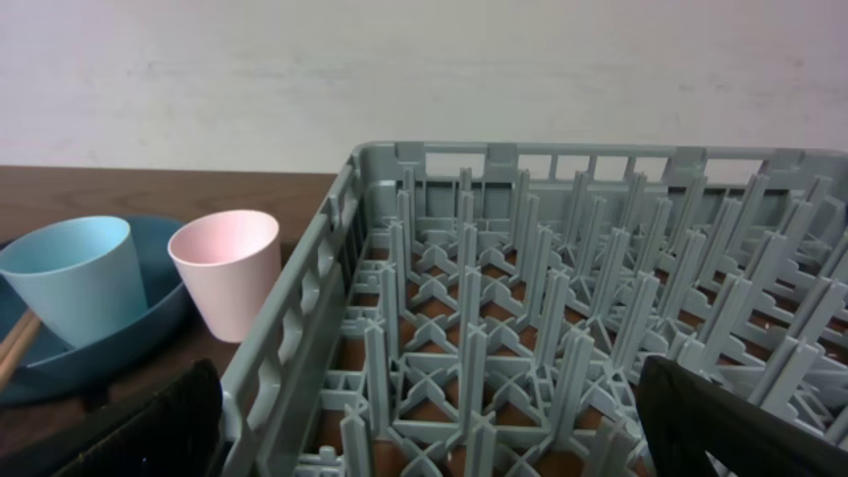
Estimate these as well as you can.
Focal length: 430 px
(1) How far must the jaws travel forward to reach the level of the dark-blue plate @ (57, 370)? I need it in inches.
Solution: about 5.1 in
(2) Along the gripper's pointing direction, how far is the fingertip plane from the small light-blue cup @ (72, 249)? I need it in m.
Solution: about 0.210 m
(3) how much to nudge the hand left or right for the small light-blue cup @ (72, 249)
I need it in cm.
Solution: left by 26.0 cm
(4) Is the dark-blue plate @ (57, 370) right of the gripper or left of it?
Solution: left
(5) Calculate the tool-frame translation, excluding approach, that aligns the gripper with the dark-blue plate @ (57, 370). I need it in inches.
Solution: left by 8.8 in; down by 4.4 in
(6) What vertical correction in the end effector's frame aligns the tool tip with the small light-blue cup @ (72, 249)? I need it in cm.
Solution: down by 6.9 cm
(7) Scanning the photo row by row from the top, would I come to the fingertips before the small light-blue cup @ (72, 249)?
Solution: no
